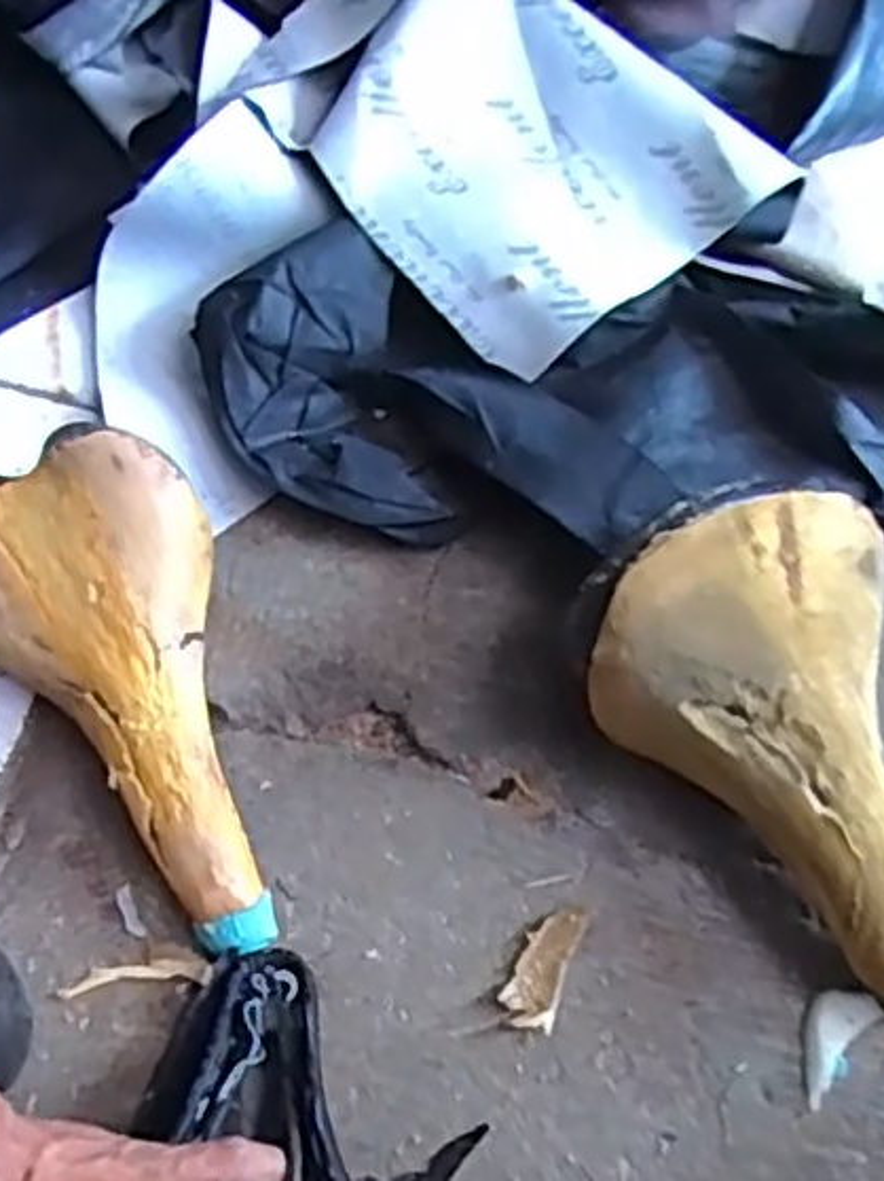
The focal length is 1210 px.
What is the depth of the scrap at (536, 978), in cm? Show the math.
Edge pixels: (561, 908), (518, 1030)
Real size: about 6.0 cm
Size in pixels = sqrt((561 - 518)^2 + (1030 - 908)^2) = 129 px
Distance = focal length * real size / size in pixels = 1210 * 6.0 / 129 = 56.3 cm
